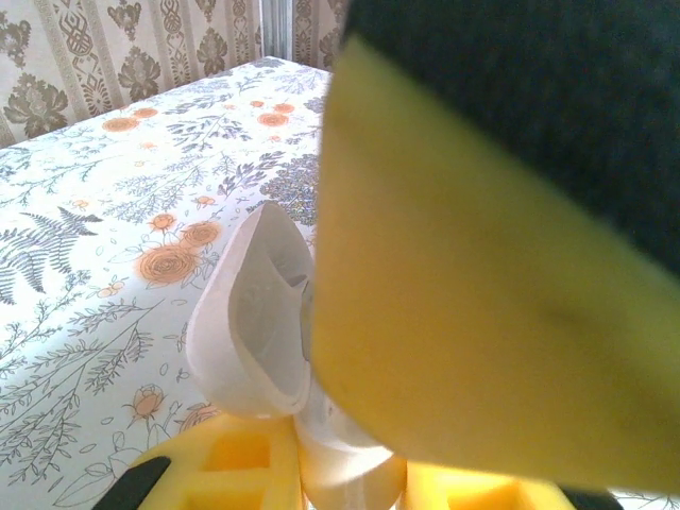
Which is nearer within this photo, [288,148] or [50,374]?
[50,374]

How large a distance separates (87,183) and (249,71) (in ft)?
1.206

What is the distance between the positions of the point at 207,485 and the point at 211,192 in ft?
1.207

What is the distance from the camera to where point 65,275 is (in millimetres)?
305

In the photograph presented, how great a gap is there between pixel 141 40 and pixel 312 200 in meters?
0.355

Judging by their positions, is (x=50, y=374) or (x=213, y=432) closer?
(x=213, y=432)

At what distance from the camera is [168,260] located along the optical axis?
0.325 meters

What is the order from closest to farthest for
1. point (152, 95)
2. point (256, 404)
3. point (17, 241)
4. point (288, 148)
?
point (256, 404)
point (17, 241)
point (288, 148)
point (152, 95)

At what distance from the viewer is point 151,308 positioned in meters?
0.289

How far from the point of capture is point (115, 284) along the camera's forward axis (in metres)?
0.302

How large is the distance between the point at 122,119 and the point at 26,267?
0.867 feet

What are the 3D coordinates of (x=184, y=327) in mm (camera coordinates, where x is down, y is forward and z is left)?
(49, 278, 107)

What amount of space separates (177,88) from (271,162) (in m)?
0.249

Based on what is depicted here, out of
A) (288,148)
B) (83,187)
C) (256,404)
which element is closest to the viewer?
(256,404)

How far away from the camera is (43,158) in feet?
1.382

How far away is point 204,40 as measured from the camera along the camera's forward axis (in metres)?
0.630

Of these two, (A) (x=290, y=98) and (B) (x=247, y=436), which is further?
(A) (x=290, y=98)

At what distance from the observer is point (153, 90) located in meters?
0.583

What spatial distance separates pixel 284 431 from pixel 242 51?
2.508 ft

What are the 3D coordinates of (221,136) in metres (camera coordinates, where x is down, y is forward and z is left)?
(-0.141, 0.490, 0.145)

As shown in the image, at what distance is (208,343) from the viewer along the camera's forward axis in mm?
66

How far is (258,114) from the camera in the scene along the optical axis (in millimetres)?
546

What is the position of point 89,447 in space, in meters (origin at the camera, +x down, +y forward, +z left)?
(0.101, 0.216, 0.134)
